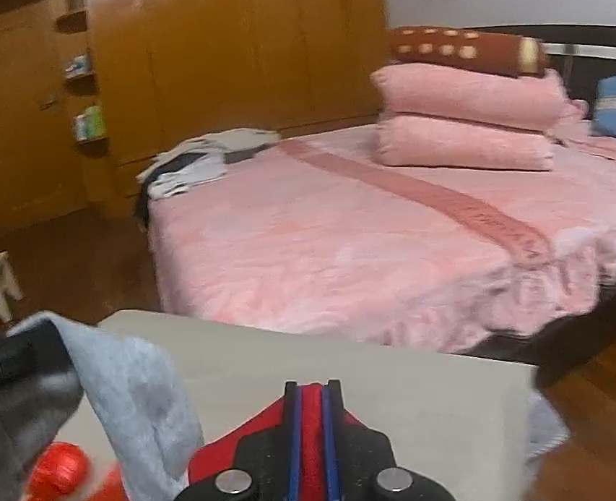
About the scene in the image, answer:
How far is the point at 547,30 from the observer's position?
1.974m

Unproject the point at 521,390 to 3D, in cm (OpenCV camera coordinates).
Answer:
(22.8, 14.6, 41.9)

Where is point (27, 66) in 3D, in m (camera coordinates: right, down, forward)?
(-2.274, -1.540, 2.879)

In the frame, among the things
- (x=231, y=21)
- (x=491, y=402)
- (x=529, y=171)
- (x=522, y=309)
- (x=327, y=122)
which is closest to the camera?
(x=491, y=402)

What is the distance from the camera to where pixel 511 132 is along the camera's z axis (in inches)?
50.54

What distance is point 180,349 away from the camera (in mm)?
552

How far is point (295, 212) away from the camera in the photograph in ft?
3.723

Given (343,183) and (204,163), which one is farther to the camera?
(204,163)

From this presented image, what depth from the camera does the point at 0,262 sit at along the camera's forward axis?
1.845m

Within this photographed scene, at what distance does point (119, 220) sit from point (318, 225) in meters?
2.533

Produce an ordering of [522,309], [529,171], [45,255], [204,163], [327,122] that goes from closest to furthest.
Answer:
[522,309] → [529,171] → [204,163] → [45,255] → [327,122]

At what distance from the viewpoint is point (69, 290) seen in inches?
82.98

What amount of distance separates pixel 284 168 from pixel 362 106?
2.248 meters

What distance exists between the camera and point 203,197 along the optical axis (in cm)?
139.1

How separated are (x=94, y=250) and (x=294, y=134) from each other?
176.4 cm

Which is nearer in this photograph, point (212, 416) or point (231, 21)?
point (212, 416)

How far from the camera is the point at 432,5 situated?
111.82 inches

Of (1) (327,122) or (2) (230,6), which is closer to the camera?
(2) (230,6)

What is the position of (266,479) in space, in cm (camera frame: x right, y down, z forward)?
(-0.8, 4.5, 8.0)

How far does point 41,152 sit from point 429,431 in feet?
12.350

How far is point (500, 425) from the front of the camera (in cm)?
37.1

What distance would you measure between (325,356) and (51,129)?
3568 millimetres

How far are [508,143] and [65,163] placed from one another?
3345 millimetres
